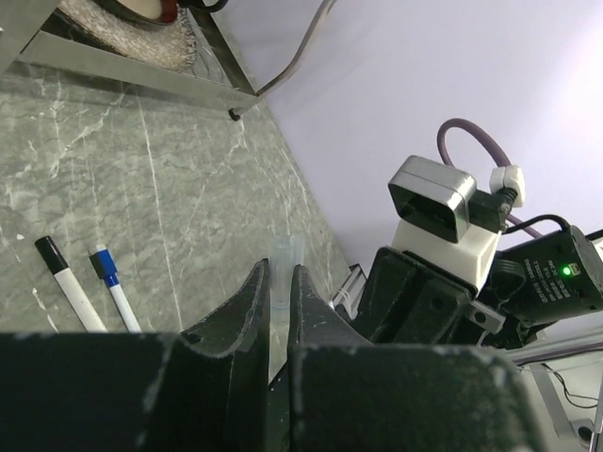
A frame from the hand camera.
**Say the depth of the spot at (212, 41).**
The depth is 61.9 cm.

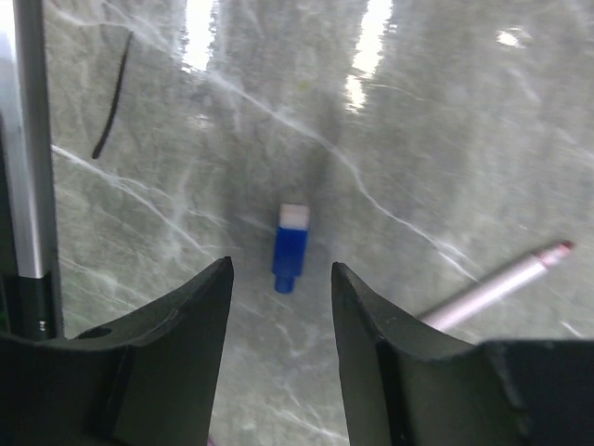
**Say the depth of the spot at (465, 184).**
The depth is 15.2 cm.

